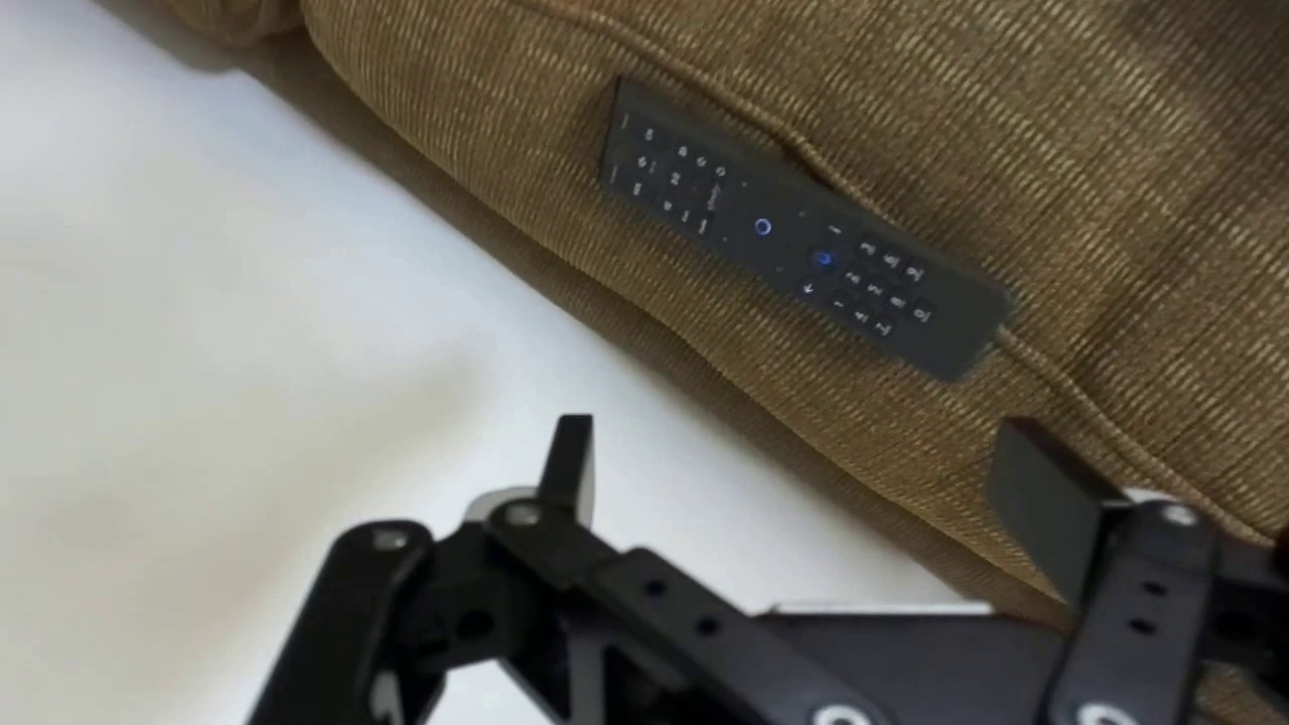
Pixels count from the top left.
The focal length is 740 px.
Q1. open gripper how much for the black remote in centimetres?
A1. about 4.8 centimetres

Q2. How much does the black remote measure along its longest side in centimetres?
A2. about 17.7 centimetres

